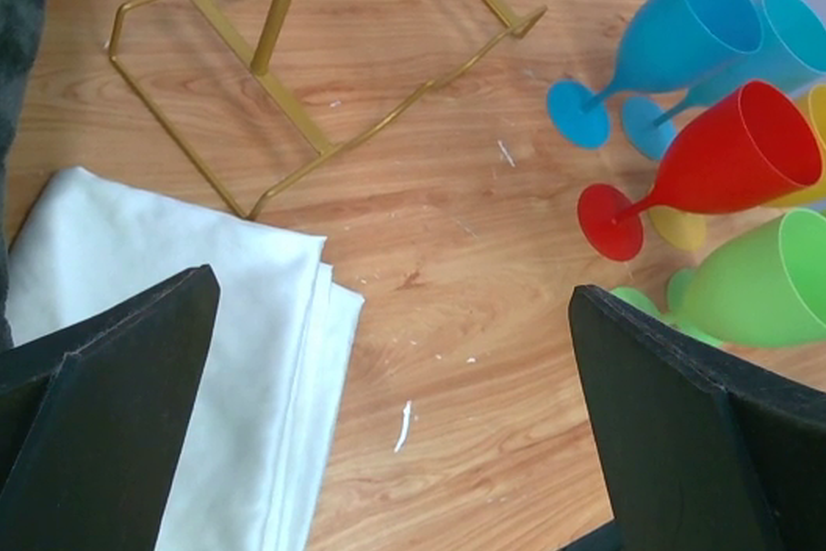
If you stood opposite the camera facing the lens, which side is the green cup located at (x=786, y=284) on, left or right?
left

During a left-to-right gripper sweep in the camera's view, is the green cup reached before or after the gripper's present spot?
after

